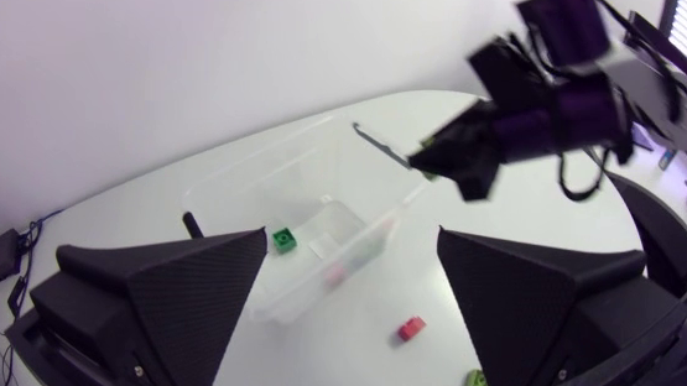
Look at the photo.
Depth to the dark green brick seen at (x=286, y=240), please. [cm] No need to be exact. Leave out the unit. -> 46
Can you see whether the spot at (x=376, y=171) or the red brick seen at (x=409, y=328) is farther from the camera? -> spot at (x=376, y=171)
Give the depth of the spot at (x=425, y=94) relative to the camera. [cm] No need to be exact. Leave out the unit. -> 81
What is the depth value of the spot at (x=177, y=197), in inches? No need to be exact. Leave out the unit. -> 21
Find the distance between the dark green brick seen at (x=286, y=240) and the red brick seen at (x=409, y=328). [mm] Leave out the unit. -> 238
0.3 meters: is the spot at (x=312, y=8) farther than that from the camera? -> yes
